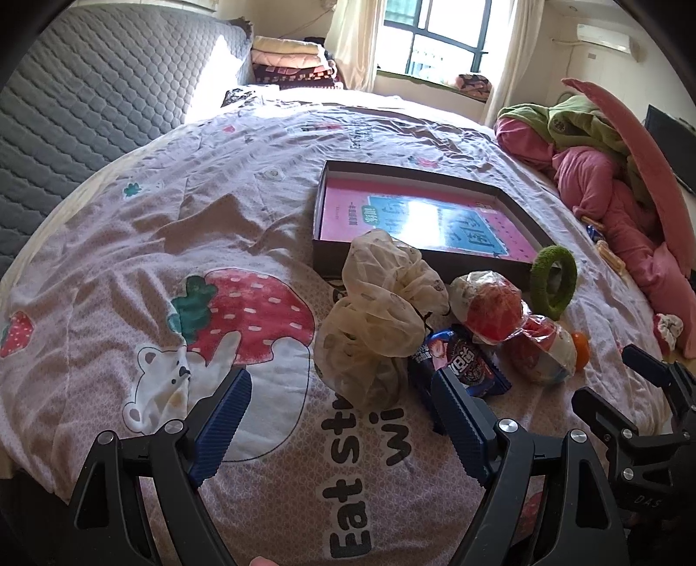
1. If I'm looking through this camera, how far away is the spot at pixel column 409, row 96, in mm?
2136 mm
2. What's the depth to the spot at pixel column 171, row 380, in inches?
5.8 in
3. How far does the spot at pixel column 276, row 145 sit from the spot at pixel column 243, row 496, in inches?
20.5 in
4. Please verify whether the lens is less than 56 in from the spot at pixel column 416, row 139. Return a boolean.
true
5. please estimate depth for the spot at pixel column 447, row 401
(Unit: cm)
9.3 cm
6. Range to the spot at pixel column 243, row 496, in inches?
4.3 in
